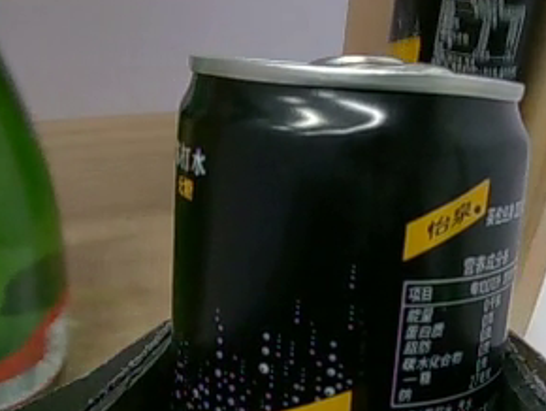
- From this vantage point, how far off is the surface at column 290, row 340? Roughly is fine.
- 10 cm
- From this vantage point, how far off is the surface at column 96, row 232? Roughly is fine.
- 33 cm
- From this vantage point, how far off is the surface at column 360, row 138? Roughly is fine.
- 10 cm
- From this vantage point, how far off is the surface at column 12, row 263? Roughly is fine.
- 21 cm
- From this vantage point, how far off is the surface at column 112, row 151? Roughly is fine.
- 39 cm
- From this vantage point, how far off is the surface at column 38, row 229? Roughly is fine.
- 22 cm
